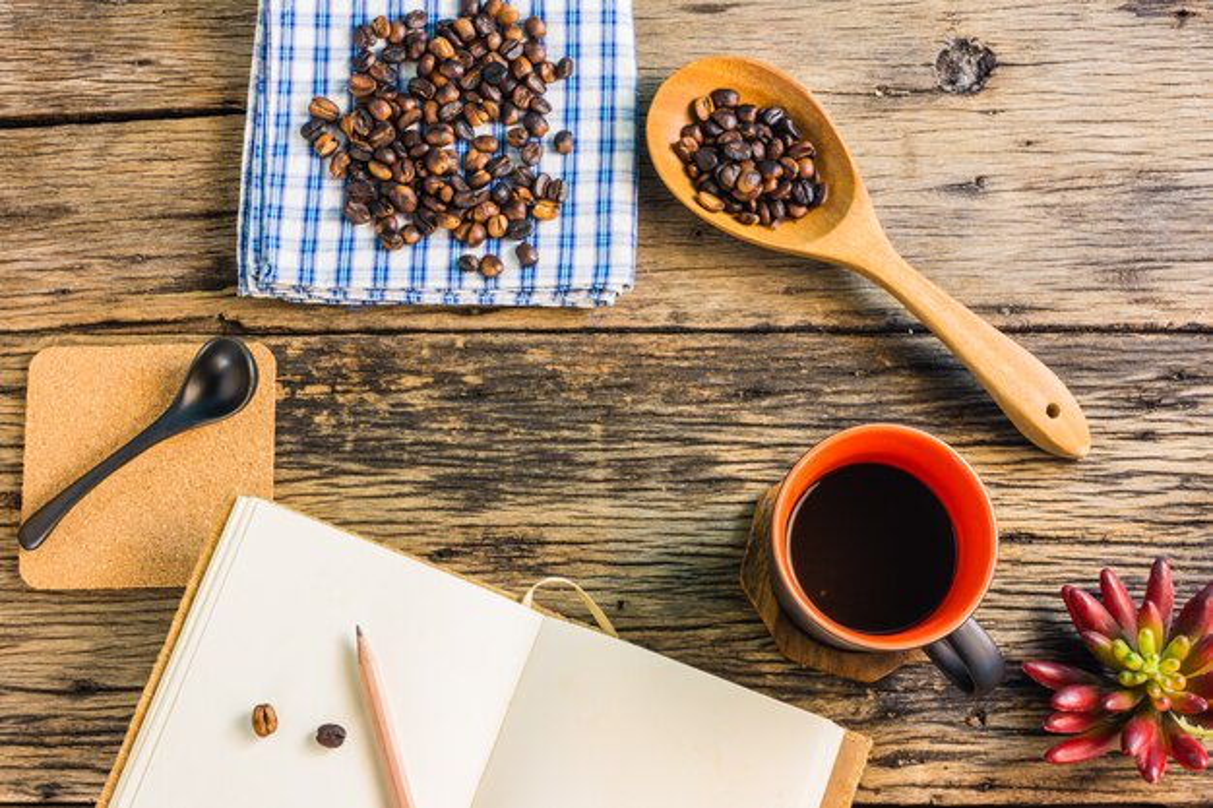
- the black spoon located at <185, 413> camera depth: 707 mm
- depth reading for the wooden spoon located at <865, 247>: 718 mm
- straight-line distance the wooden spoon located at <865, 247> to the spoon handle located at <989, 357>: 66 mm
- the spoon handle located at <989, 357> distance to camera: 709 mm
